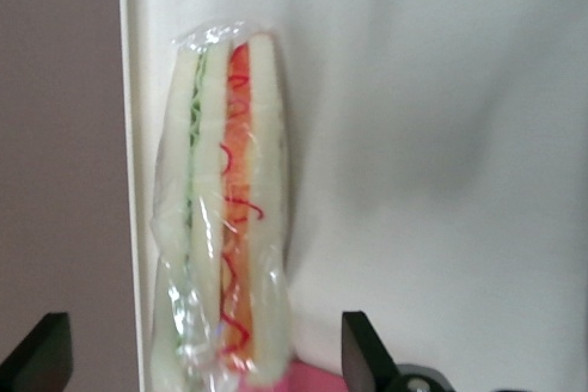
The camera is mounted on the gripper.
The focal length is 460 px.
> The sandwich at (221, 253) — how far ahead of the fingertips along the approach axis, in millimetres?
I'd say 28 millimetres.
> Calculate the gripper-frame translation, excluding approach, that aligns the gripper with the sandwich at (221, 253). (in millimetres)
Translate 3 millimetres to the right and 12 millimetres up.
